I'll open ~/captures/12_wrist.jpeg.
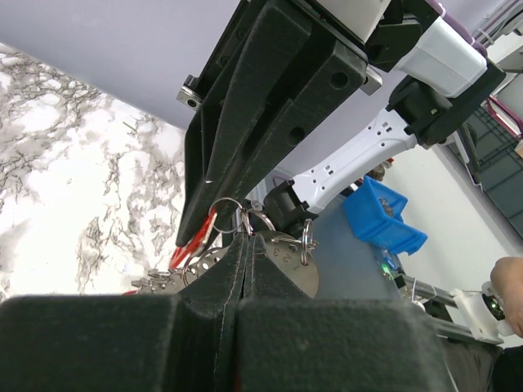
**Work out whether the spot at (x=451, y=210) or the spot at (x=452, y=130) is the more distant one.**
the spot at (x=451, y=210)

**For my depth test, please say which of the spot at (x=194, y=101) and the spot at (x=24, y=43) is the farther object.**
the spot at (x=24, y=43)

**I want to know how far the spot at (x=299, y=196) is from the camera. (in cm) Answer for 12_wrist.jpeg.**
52.6 centimetres

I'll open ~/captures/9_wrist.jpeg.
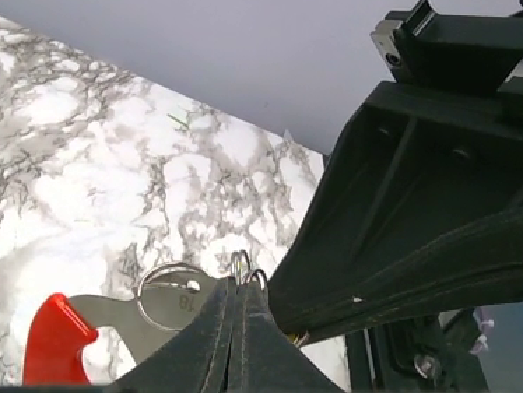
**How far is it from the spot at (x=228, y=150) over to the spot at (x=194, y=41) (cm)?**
16.5 centimetres

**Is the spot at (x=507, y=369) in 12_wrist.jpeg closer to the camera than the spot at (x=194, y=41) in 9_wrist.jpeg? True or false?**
false

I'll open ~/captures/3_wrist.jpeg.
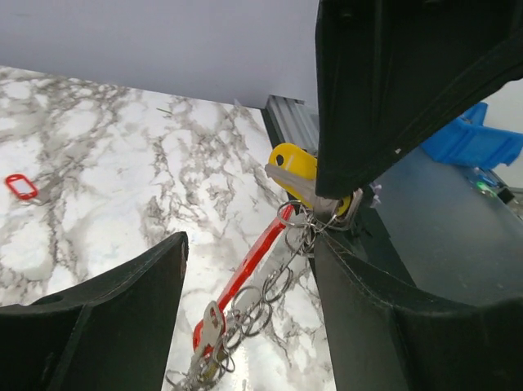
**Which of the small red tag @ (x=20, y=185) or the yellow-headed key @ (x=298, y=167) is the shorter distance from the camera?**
the yellow-headed key

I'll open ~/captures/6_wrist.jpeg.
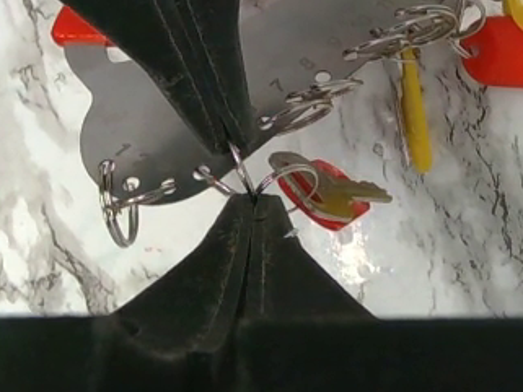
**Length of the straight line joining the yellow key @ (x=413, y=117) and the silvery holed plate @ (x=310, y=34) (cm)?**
6.5 centimetres

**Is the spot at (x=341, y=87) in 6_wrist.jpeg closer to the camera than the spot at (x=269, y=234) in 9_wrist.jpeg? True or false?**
true

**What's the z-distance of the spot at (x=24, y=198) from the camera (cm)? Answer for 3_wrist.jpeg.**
38.0 centimetres

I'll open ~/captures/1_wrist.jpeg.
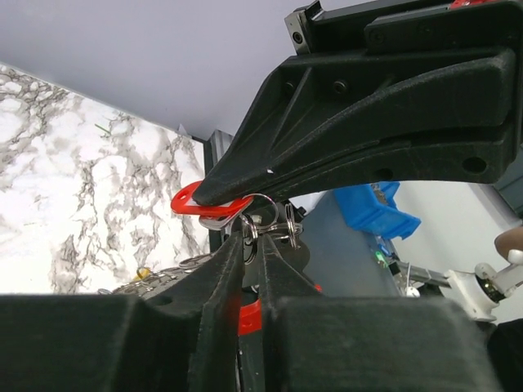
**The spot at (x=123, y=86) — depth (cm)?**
63.1 centimetres

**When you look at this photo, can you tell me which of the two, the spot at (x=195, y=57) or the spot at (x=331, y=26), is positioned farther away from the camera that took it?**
the spot at (x=195, y=57)

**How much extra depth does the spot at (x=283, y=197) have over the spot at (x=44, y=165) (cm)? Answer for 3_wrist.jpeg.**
9.6 centimetres

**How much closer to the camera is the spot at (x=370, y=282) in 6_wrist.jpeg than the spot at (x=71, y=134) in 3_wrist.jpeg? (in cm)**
24.5 centimetres

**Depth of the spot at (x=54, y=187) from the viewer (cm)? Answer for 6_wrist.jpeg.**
28.4 centimetres

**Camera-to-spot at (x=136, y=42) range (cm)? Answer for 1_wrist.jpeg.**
57.5 centimetres

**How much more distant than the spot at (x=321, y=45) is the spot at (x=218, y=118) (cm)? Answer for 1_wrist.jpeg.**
58.1 centimetres

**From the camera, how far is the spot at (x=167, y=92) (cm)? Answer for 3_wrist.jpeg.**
69.2 centimetres

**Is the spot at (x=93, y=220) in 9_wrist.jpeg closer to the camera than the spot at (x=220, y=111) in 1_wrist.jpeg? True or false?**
true

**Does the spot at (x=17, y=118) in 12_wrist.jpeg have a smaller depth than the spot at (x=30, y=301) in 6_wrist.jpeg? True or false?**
false

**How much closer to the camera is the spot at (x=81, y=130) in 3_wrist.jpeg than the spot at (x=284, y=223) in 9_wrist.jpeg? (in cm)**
10.5 centimetres

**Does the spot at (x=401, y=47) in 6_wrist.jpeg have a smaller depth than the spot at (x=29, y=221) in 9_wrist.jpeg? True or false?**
true

